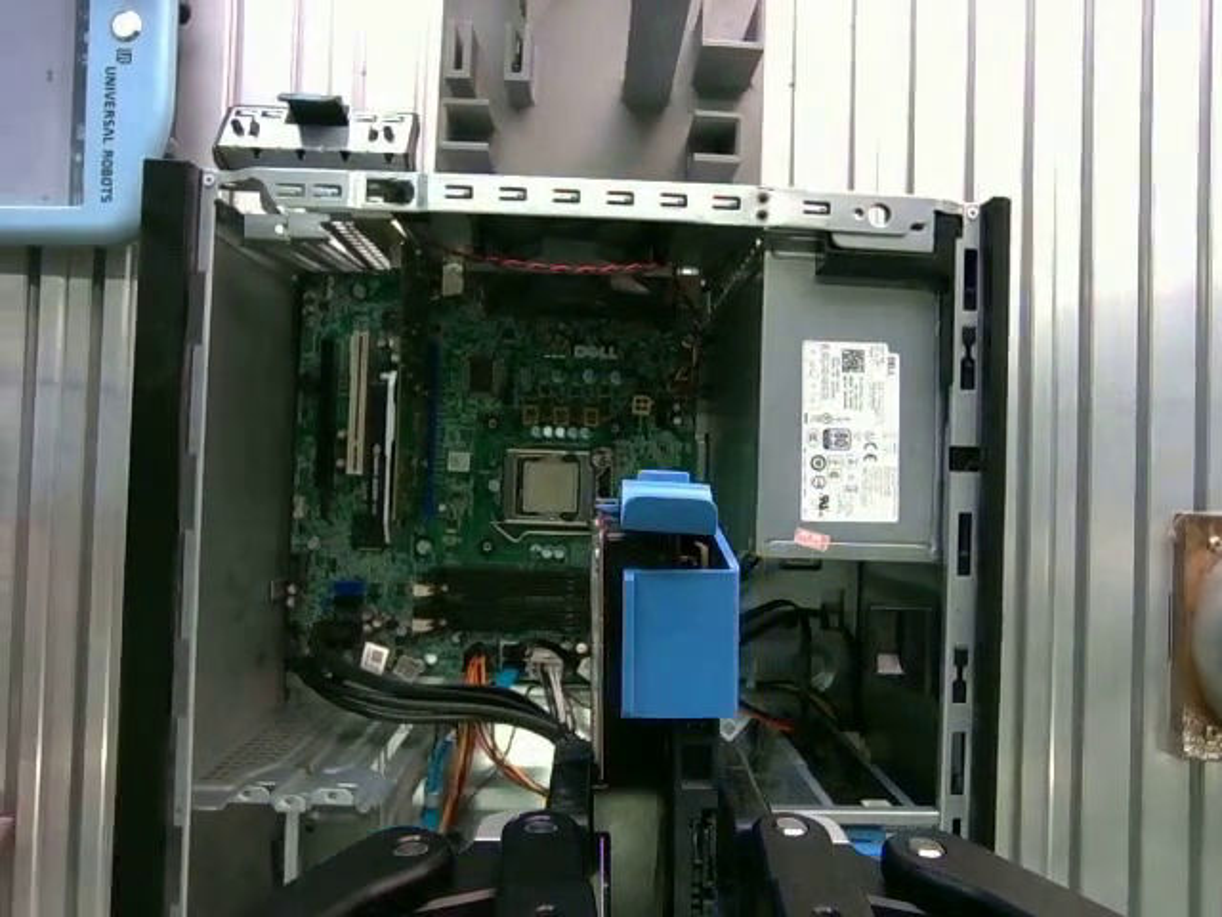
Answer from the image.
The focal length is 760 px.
What size is the white sticker seen at (850, 377) along its longest edge (cm)? Number only.
7.7
how wide the white sticker seen at (850, 377) is (cm)? Number only.
4.2
How far is the white sticker seen at (850, 377) to the motherboard seen at (485, 405) (cm)? Number only.
22.5
